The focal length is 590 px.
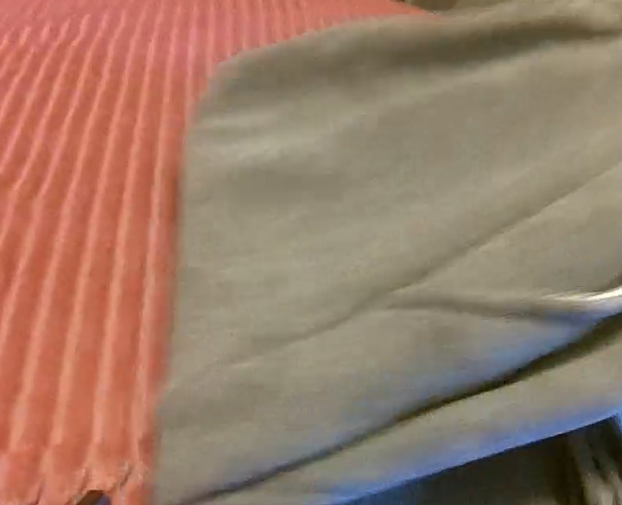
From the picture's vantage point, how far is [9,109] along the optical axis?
0.26m

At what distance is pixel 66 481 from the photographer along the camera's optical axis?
0.437 ft

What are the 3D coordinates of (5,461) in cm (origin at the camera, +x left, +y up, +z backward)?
(7.8, -5.2, -13.2)

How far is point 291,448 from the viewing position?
11.9 cm

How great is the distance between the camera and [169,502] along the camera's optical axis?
0.12 m

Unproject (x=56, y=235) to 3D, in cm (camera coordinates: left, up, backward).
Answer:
(9.0, 0.8, -20.0)

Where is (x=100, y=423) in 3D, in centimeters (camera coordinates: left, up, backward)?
(5.7, -4.6, -15.0)

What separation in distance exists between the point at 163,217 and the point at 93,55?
159 mm

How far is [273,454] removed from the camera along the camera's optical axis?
0.12 meters

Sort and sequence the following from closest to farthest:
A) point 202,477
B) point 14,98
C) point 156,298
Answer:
point 202,477 < point 156,298 < point 14,98

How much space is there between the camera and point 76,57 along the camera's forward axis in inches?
12.18

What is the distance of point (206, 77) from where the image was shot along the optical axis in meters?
0.32

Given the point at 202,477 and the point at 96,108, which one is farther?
the point at 96,108

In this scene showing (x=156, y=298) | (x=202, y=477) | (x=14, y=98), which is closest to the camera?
(x=202, y=477)

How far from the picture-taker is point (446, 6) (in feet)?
4.70

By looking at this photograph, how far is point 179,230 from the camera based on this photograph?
191 mm

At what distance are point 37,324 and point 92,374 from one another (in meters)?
0.03

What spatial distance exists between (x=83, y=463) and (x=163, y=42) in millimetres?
281

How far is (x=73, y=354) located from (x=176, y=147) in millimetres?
121

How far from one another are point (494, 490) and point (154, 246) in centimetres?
13.6

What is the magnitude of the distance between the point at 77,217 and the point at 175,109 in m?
0.10

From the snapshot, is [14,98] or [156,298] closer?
[156,298]

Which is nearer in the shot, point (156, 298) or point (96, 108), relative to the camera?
point (156, 298)
